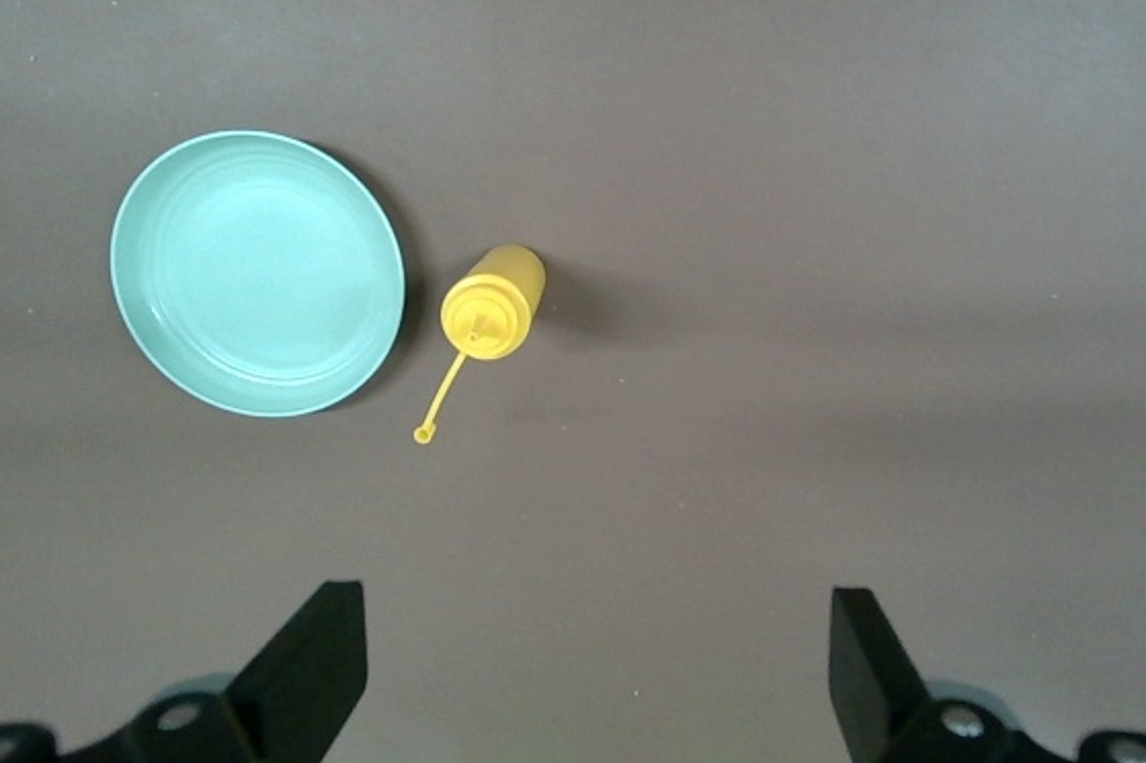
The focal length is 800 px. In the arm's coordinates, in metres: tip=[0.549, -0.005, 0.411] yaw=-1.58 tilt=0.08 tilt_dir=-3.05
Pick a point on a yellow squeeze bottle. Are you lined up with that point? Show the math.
Yellow squeeze bottle: pixel (490, 306)
Where the gripper would land: (631, 286)
Offset right in the image ≈ -0.071 m
Offset up in the image ≈ 0.015 m (measured in the arm's xy plane; from this camera angle, the point appears below the landing spot)
Image right, in the arm's axes = (cos(yaw), sin(yaw)) = (cos(-1.58), sin(-1.58)) = (-0.009, -1.000)
Image up, in the arm's axes = (-sin(yaw), cos(yaw)) = (1.000, -0.009)
Move = offset right × image right + offset up × image up = -0.071 × (-0.009, -1.000) + 0.015 × (1.000, -0.009) = (0.016, 0.071) m
New position = tip + move = (0.549, -0.005) + (0.016, 0.071) = (0.565, 0.066) m
Distance to move = √(0.016² + 0.071²) = 0.073 m
Lined up (within 0.02 m)? 0.073 ≥ 0.02, so no
